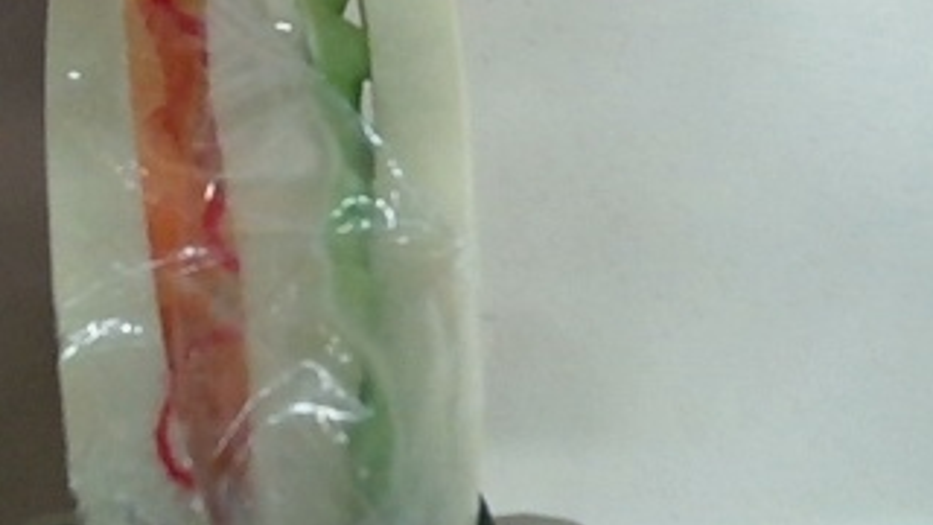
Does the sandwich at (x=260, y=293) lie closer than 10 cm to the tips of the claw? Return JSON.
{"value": true}
